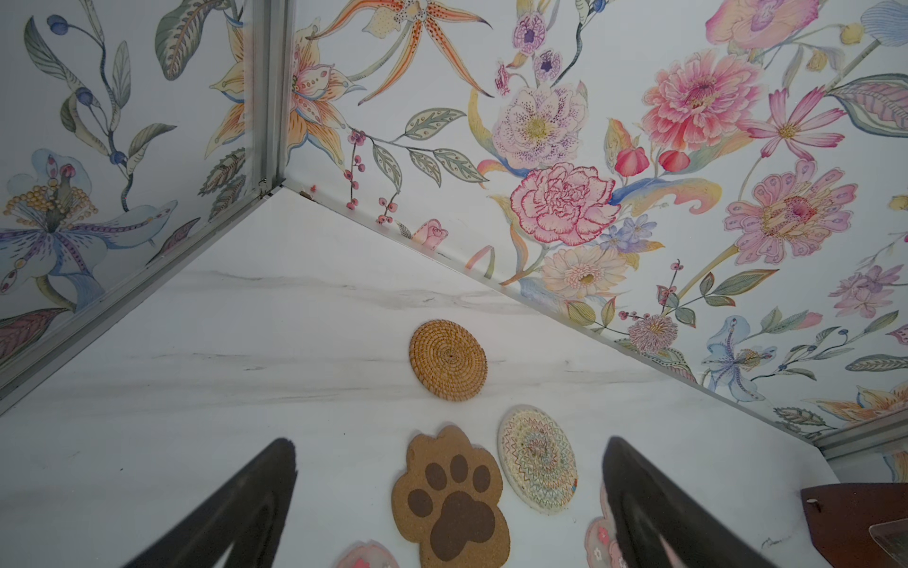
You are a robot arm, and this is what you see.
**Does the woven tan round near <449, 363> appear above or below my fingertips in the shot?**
Above

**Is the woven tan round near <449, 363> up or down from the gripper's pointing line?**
Down

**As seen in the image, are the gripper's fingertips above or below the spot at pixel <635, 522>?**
Above

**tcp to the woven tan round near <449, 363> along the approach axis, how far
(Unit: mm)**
Roughly 254 mm

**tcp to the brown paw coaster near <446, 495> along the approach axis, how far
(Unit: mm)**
Roughly 123 mm

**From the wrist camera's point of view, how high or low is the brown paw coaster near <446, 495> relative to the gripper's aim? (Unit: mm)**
Down: 223 mm

